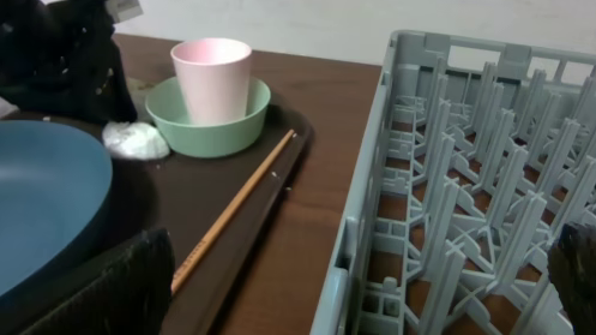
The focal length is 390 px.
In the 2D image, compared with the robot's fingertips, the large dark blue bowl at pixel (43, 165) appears higher.
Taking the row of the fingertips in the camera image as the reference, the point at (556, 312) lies below it.
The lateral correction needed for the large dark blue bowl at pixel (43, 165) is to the left.
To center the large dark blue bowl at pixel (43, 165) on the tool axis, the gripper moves 0.268 m left and 0.102 m down.
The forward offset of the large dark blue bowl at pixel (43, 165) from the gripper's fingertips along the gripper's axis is 0.208 m.
